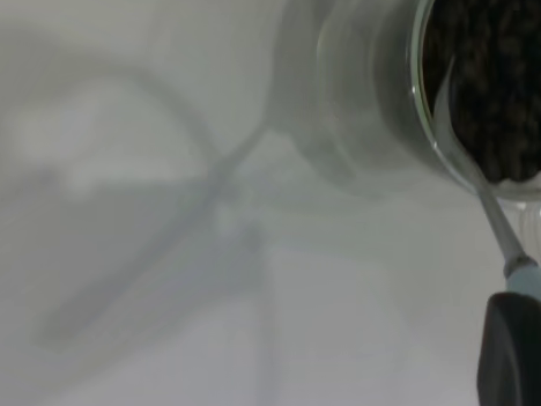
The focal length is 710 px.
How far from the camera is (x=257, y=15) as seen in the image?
27.4 cm

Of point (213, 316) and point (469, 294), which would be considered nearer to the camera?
point (213, 316)

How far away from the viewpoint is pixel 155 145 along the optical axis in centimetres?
26.4

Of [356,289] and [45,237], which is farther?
[356,289]

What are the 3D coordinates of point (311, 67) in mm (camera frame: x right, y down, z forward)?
(17, -55, 284)

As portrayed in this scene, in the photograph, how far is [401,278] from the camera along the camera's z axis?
1.000 feet

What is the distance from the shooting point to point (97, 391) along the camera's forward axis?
0.862 feet

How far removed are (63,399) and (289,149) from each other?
125 mm

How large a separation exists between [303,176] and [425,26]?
0.094 metres

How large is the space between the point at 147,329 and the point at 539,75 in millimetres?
165

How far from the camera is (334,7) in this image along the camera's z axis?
285mm

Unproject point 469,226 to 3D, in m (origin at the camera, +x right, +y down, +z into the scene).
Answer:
(0.089, 0.010, 0.315)

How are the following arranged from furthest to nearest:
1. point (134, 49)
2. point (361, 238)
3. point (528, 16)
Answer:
point (361, 238) > point (134, 49) > point (528, 16)

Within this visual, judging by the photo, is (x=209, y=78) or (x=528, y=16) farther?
(x=209, y=78)

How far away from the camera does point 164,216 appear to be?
0.267m

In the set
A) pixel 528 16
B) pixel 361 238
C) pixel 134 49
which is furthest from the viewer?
pixel 361 238

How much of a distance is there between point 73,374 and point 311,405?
0.096 meters

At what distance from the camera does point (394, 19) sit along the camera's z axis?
231 millimetres

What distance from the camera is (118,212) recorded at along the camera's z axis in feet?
0.857

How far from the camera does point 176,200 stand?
26.8cm

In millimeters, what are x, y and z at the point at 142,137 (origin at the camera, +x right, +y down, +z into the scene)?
(-47, -24, 262)

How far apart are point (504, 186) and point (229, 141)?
10.4cm

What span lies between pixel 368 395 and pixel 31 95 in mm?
180
